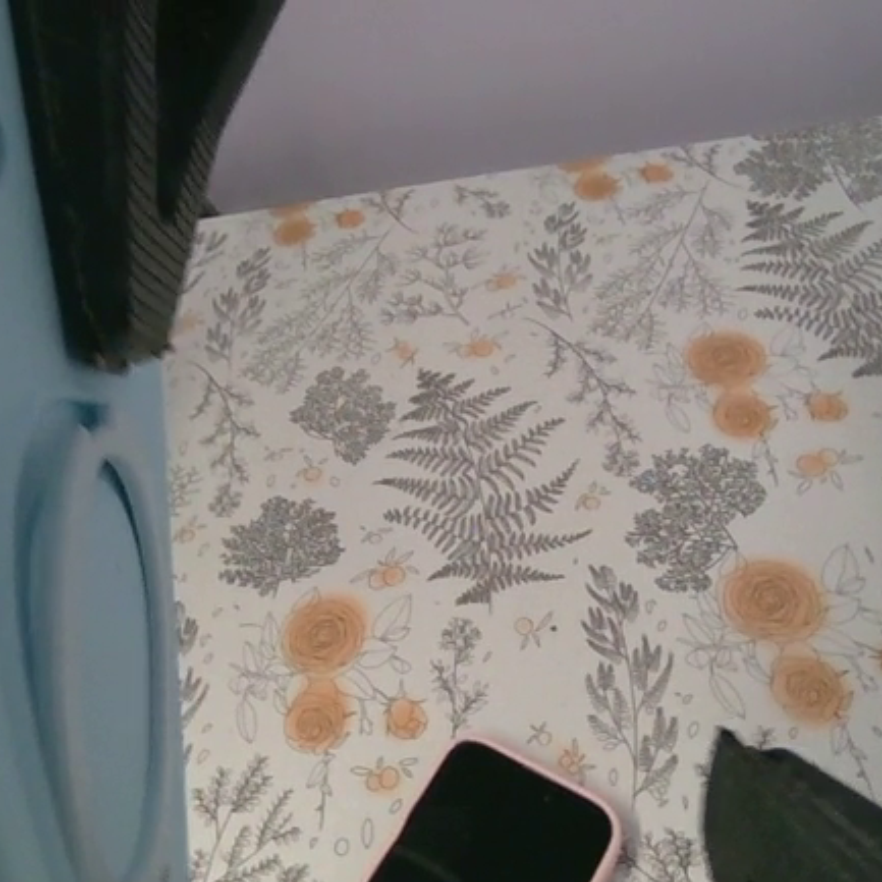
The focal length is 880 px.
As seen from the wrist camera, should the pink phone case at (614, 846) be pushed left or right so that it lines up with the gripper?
left
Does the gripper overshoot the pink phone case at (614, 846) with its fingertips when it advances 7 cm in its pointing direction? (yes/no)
no
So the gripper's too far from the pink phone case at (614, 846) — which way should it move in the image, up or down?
down
